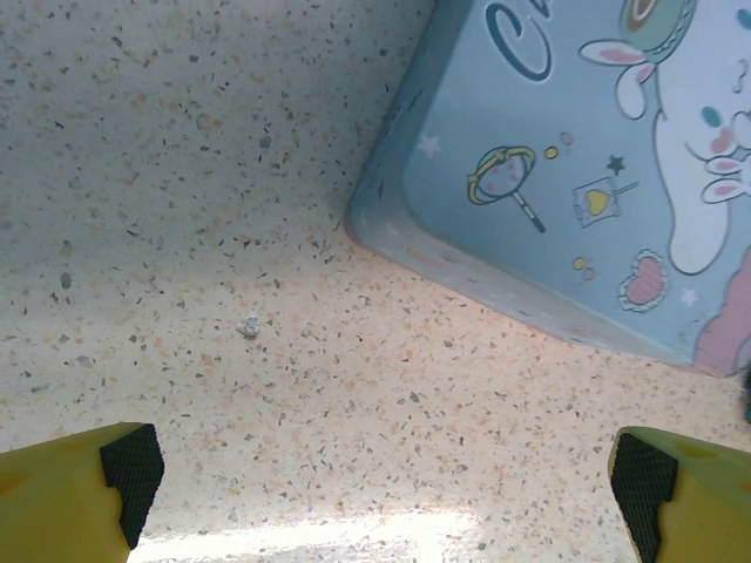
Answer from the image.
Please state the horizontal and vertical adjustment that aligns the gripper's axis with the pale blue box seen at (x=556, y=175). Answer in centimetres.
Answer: right by 4.6 / up by 4.3
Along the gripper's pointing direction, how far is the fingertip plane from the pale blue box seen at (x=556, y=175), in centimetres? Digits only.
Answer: 5.4
